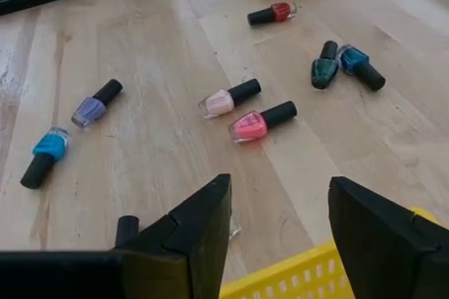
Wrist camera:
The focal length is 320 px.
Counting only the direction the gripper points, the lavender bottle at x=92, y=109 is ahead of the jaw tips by 0.211m.
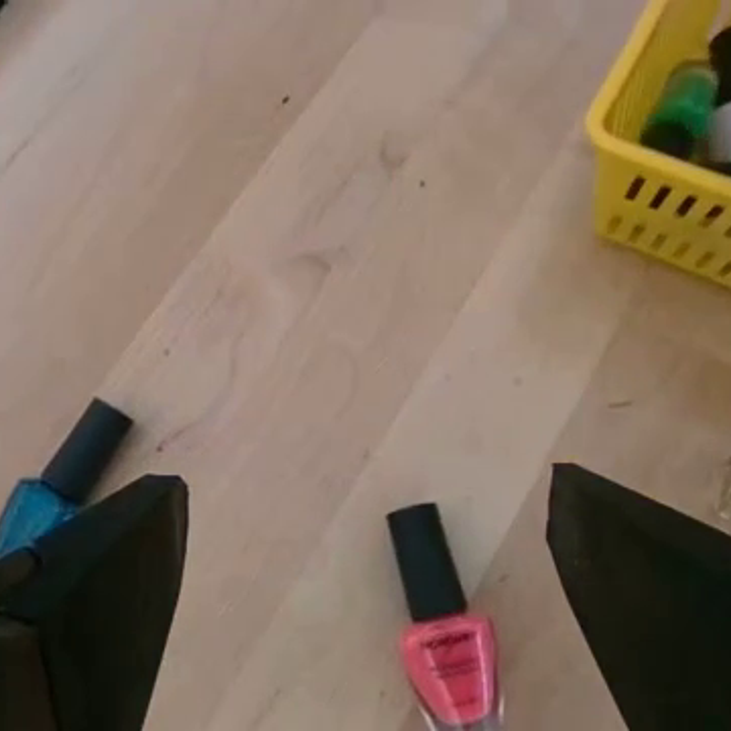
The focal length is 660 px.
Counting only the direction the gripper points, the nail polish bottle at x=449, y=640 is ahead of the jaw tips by 0.044m.
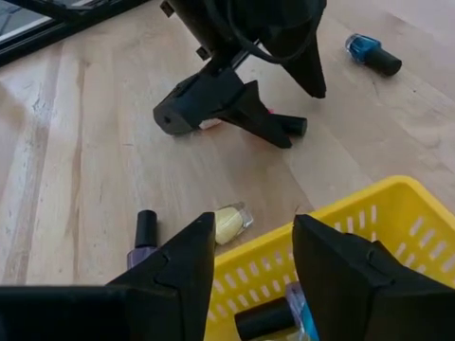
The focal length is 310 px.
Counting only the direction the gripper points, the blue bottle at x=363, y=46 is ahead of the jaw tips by 0.217m.
